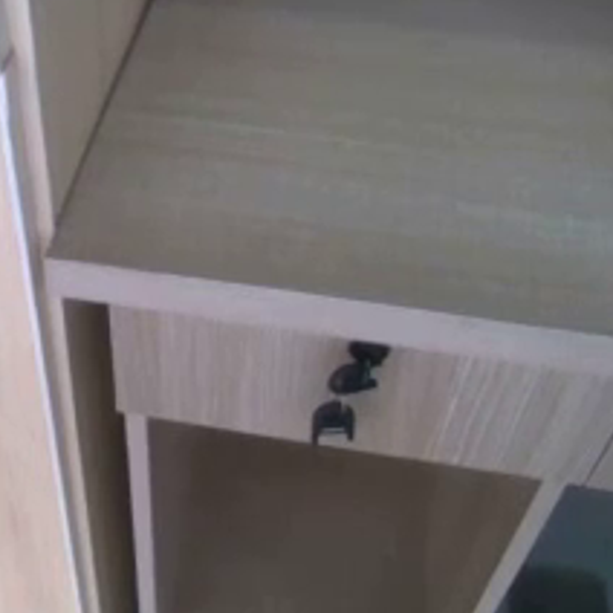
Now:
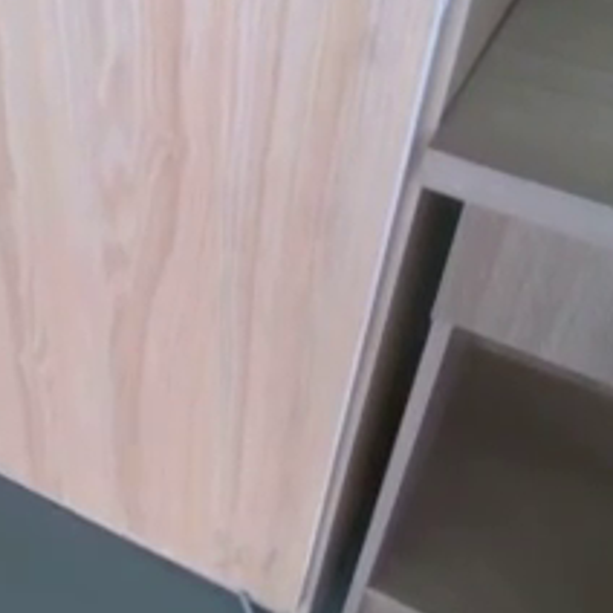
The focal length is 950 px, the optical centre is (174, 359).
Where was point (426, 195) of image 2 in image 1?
[67, 302]
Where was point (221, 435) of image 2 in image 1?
out of view
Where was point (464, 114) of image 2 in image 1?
[83, 202]
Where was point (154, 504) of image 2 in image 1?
out of view
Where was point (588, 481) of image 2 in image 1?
[353, 478]
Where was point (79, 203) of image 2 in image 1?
out of view
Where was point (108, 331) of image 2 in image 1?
out of view
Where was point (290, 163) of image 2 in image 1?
out of view
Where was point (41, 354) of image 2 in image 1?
out of view
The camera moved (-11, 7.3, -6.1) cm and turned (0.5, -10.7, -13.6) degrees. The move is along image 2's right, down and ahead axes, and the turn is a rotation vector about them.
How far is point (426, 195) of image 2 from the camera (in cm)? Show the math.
Match in image 1: (67, 302)
Lens distortion: small
With the camera's turn undone = (67, 302) rotated by (-0.5, 10.7, 13.6) degrees = (259, 308)
Parallax in x = 259 - 426 = -167 px
Pixels from centre = 259 - 174 = 85 px
Depth = (focal length × move right - pixels from centre × move ahead) / parallax = (950 × (-11) - 85 × (-6.1)) / (-167) = (-10450 - (-518.5)) / (-167) = -9931.5 / (-167) = 59.5 cm
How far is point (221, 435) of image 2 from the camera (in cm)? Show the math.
Match in image 1: out of view, so can't triangulate
Depth by eye ≈ 84.3 cm
